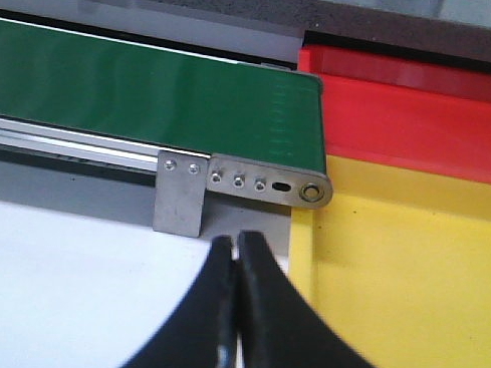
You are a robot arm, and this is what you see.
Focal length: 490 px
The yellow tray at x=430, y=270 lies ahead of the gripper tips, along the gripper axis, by 0.200 metres.
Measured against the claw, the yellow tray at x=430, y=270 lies right.
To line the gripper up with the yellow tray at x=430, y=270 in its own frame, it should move 0.135 metres right and 0.140 metres down.
